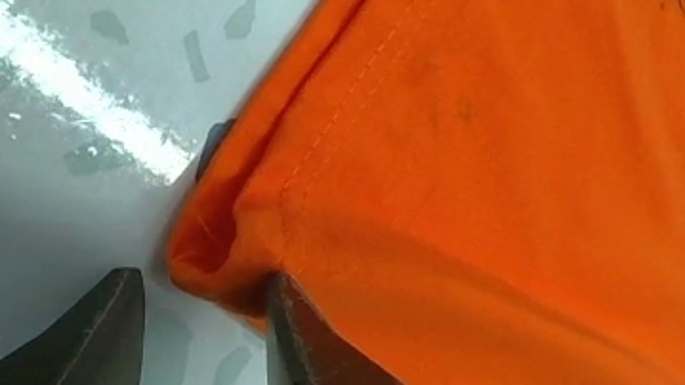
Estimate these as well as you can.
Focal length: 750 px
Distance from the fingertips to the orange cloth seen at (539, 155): 11 centimeters.
